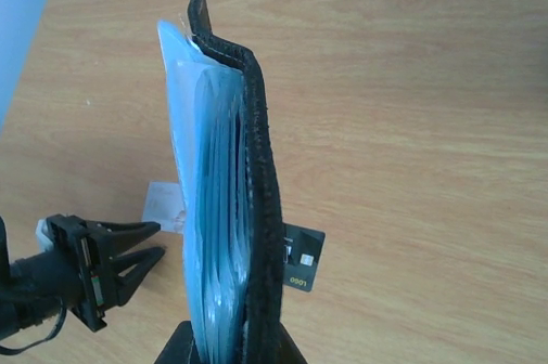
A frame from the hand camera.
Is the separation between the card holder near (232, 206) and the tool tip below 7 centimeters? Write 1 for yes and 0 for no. 1
